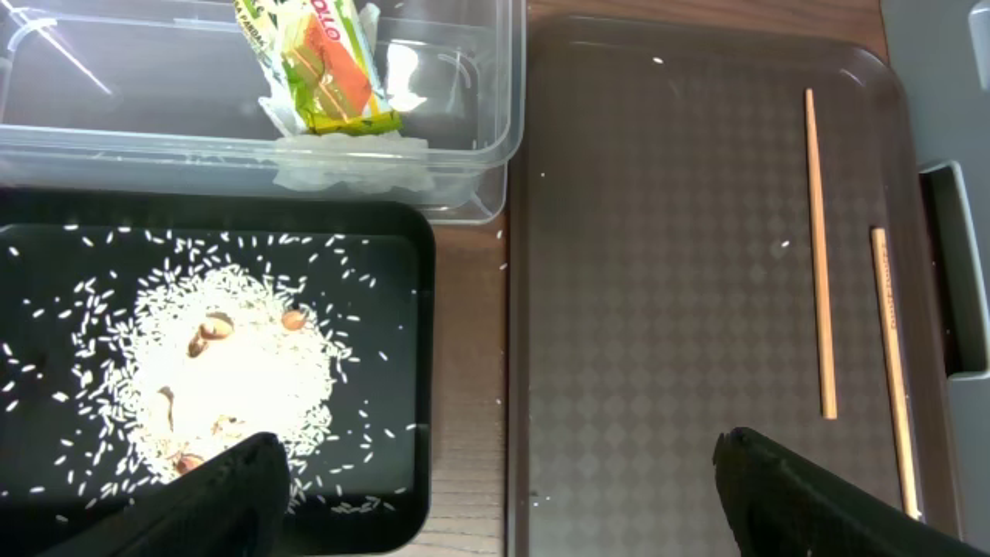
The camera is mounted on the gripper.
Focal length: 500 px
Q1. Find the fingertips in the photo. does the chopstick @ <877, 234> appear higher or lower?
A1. higher

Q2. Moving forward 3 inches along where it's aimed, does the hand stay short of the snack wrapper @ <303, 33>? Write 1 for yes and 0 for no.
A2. 1

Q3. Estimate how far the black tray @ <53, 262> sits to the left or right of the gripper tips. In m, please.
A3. 0.262 to the left

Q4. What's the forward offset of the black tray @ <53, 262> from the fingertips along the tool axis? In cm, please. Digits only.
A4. 19.5

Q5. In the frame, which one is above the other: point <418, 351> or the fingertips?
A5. point <418, 351>

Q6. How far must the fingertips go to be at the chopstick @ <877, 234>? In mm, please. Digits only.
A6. 388

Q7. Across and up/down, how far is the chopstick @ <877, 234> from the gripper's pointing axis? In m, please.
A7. 0.274 to the right / 0.057 down

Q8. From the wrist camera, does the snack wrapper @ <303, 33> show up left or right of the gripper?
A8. left

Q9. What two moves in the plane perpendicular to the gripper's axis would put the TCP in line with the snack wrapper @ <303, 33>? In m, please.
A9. 0.098 to the left / 0.073 up

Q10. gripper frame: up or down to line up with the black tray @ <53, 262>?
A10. down

